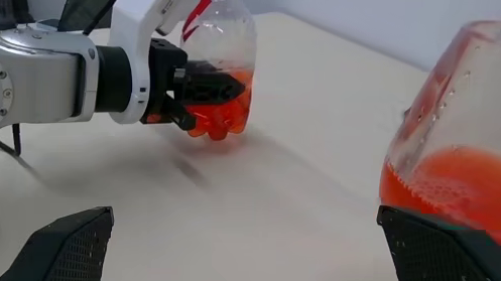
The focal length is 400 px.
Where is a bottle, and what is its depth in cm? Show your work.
Pixel: (219, 30)
Edge pixels: (181, 47), (255, 47)
Size in pixels = 255 - 181 = 74 px
Actual size ≈ 5.7 cm
Distance from the camera = focal length * actual size / size in pixels = 400 * 5.7 / 74 = 30.8 cm
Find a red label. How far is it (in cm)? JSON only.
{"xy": [206, 0], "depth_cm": 28.5}
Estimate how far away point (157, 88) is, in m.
0.28
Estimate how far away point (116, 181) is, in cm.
30.0
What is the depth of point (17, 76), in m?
0.23
